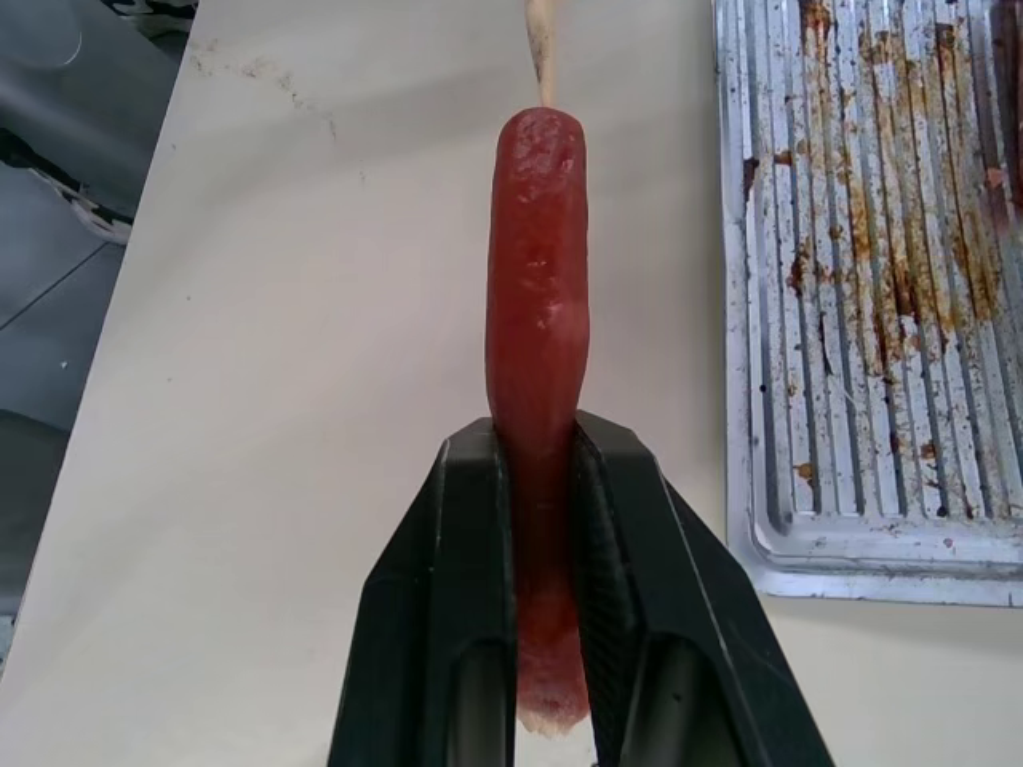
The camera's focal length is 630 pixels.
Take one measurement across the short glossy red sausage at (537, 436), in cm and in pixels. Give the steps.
True size: about 9.1 cm
Edge pixels: (537, 109), (537, 723)
Size in pixels = 723 - 109 = 614 px
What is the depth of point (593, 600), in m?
0.069
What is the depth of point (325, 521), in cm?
17.5
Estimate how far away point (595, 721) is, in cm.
7.2
